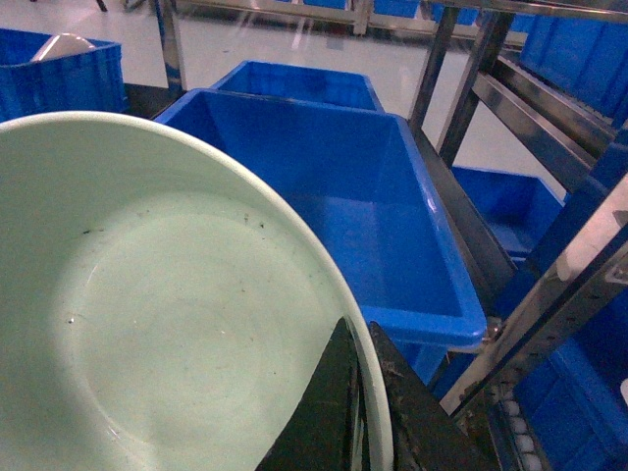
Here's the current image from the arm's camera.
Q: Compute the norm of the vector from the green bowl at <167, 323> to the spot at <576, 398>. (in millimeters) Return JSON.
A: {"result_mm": 750}
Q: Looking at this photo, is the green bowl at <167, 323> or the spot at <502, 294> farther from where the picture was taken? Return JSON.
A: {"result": "spot at <502, 294>"}
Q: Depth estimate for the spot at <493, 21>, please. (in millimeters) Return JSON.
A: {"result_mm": 879}
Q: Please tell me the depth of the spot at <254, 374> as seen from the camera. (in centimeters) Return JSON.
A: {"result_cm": 11.2}
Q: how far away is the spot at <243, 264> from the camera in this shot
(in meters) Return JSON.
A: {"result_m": 0.107}
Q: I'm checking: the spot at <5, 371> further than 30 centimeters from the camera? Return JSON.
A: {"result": false}
